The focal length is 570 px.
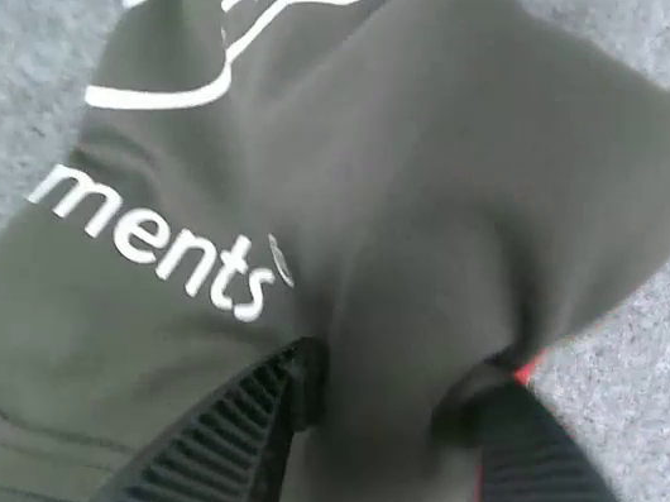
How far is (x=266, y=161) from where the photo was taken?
0.153 metres

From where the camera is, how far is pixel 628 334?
223 mm

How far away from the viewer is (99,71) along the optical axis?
153mm

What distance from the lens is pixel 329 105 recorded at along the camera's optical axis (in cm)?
15.0

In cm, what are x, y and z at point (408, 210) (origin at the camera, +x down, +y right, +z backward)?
(-1.0, 1.8, -13.8)

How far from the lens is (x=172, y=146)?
152mm

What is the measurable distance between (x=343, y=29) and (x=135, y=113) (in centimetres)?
6.0

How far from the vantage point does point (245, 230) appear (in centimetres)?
15.4

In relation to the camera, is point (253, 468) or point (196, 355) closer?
point (253, 468)

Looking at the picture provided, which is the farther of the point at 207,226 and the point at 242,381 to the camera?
the point at 207,226

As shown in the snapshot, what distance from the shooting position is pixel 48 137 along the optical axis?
0.562 feet

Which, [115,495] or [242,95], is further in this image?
[242,95]

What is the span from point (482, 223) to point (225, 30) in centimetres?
8.6

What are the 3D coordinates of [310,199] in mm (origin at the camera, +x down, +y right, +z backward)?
(-13, -6, -148)

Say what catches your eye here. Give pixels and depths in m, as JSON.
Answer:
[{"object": "dark shirt", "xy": [326, 162], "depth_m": 0.148}]

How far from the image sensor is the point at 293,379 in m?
0.120

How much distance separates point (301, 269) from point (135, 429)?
58mm

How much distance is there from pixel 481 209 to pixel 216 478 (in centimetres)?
8.5
